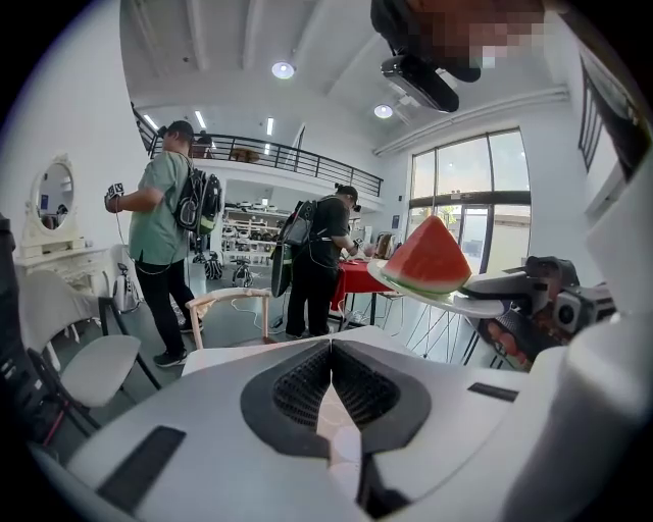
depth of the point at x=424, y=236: 12 cm
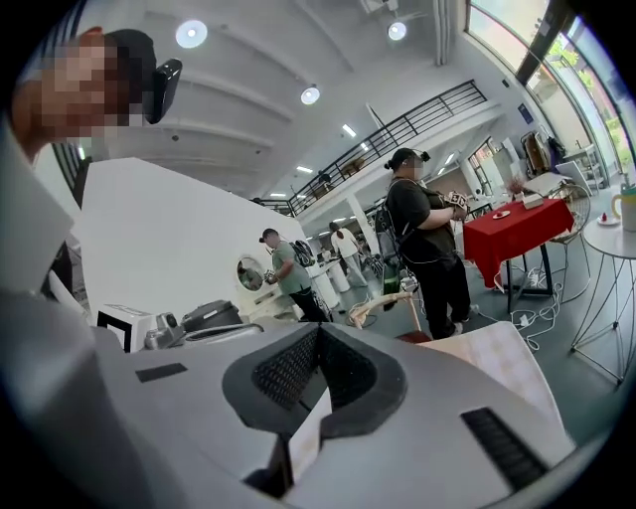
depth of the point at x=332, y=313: 255 cm
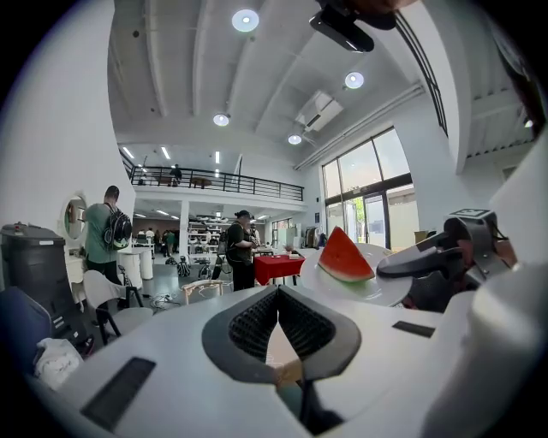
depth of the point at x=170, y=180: 415 cm
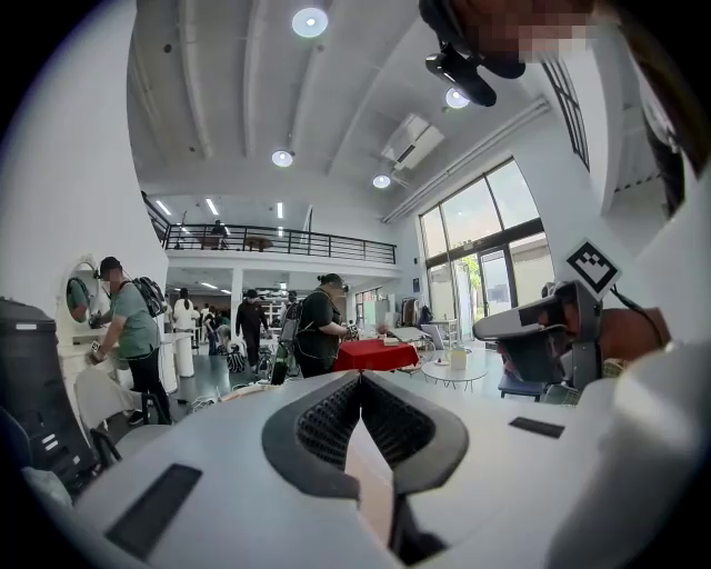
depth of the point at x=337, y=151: 445 cm
